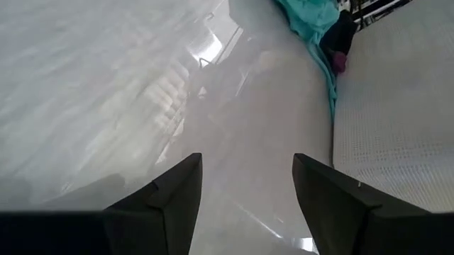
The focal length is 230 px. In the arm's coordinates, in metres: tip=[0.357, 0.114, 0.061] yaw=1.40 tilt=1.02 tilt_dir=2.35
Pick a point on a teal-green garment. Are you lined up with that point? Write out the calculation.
Teal-green garment: pixel (313, 14)
Where the gripper would land if lowered straight down: (174, 185)
Offset right in the picture ~ 0.173 m
Offset up in the picture ~ 0.257 m
Picture right, in the arm's axes = (cos(yaw), sin(yaw)) = (cos(1.40), sin(1.40)) = (0.170, 0.985)
Picture up, in the arm's axes = (-sin(yaw), cos(yaw)) = (-0.985, 0.170)
Move = offset right * picture right + offset up * picture up = 0.173 * (0.170, 0.985) + 0.257 * (-0.985, 0.170) = (-0.224, 0.214) m
Goal = tip + move = (0.357, 0.114) + (-0.224, 0.214) = (0.133, 0.328) m
Length of the move = sqrt((-0.224)**2 + 0.214**2) = 0.310 m
Lined up (within 0.02 m)? 0.310 >= 0.02, so no
